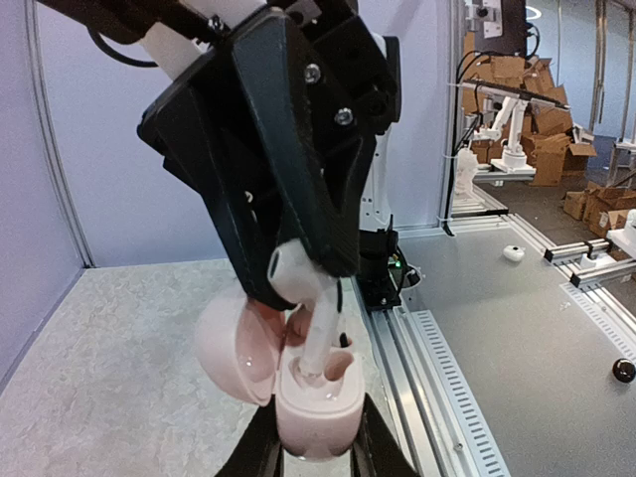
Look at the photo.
1. Looking at this photo, what's the depth of point 500,67? (in millimetres)
roughly 3183 mm
2. Does point 93,71 fall at a range of less than 290 mm from the camera?
nope
3. Could you tell me how far apart point 45,184 and point 558,127 really are? (in millimetres)
roughly 4798 mm
4. Report the depth difference of point 558,127 with respect to point 45,184. (in millimetres)
roughly 2697 mm
5. how much farther is point 100,322 compared to point 332,402
(in millimetres)
roughly 535 mm
6. How far is it from point 101,176 over to point 100,322? (in millimetres)
roughly 380 mm
